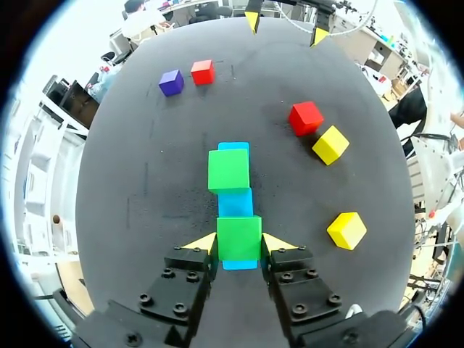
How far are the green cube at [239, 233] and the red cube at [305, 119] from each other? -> 6 inches
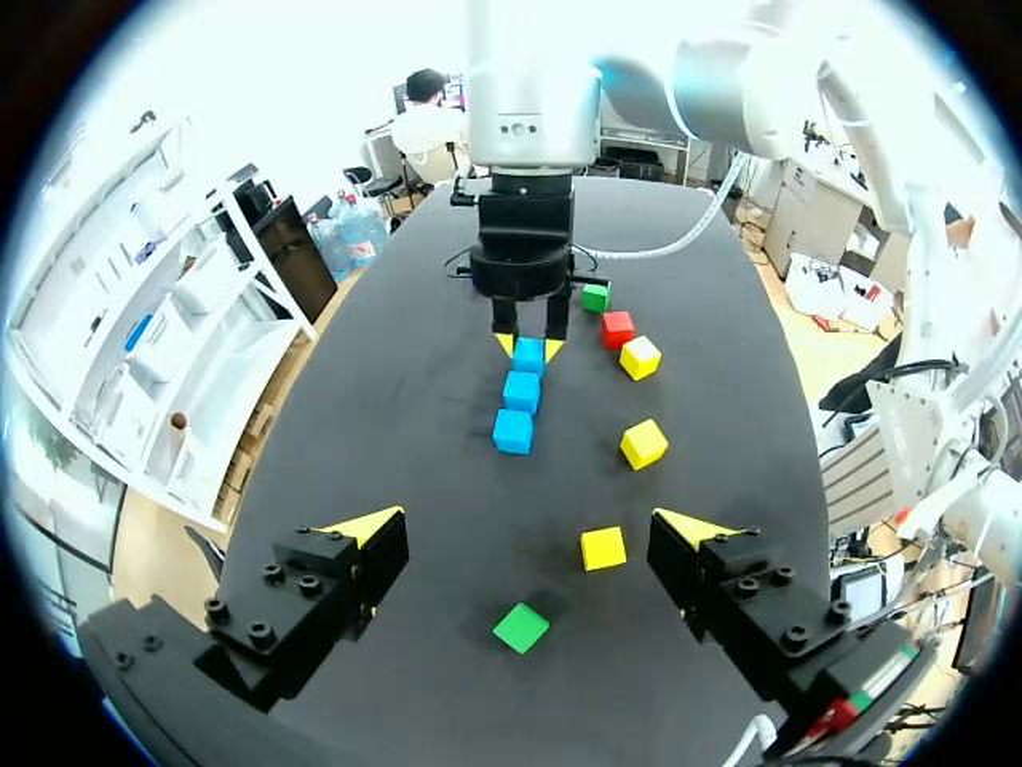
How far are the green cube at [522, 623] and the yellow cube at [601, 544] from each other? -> 3 inches
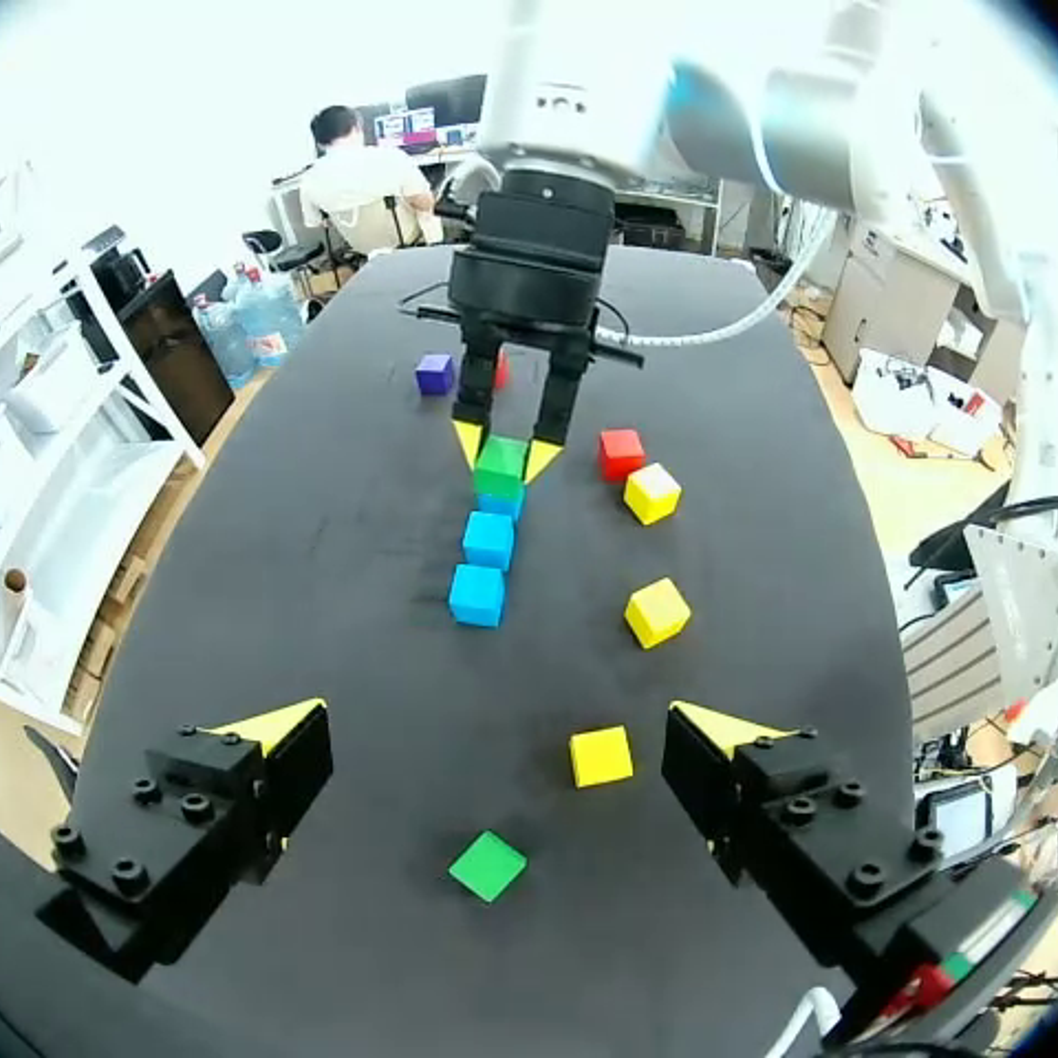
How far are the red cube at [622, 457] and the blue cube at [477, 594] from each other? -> 6 inches
